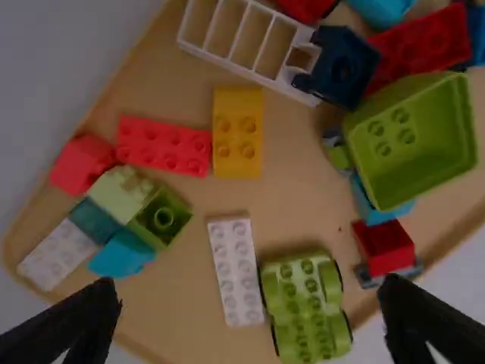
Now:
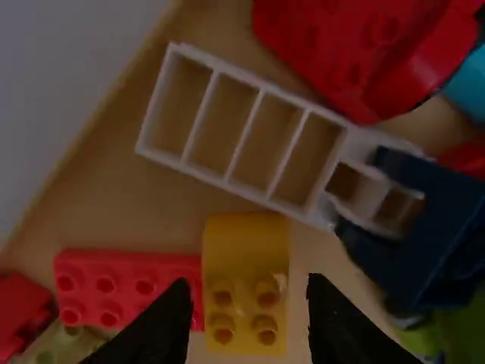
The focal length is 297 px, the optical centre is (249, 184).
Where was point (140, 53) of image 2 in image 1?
out of view
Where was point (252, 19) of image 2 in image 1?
out of view
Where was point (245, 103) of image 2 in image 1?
[239, 13]
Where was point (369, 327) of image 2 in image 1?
on the gripper
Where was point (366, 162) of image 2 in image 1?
[308, 44]
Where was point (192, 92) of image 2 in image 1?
[207, 6]
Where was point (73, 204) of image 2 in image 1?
[129, 83]
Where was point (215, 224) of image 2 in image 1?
[221, 89]
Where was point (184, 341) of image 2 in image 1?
on the gripper
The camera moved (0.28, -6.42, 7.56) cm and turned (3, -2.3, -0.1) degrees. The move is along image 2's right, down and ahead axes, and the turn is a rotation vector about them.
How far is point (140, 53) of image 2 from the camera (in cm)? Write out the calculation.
Match in image 1: out of view, so can't triangulate
Depth: about 10.5 cm
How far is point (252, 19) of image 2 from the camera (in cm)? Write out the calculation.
Match in image 1: out of view, so can't triangulate
Depth: about 9.8 cm
